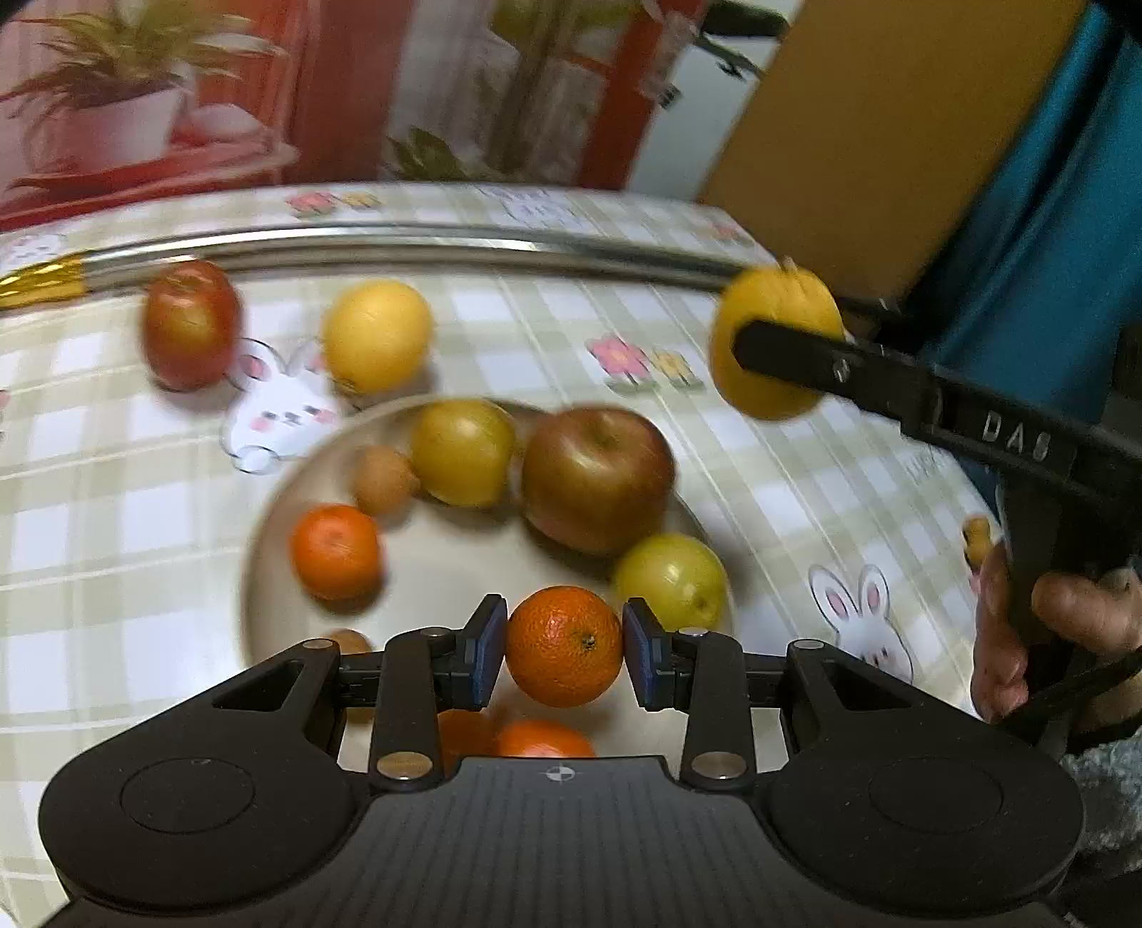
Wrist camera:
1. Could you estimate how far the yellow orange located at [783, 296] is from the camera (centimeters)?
16.2 centimeters.
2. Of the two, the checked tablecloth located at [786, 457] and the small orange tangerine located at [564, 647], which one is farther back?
The checked tablecloth is the farther one.
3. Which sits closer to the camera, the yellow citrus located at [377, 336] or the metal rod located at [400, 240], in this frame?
The yellow citrus is nearer.
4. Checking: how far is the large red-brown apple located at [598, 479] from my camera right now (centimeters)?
I'd say 19.7 centimeters.
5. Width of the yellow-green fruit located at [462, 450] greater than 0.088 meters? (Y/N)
N
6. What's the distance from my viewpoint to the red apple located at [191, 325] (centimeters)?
That's 19.1 centimeters.
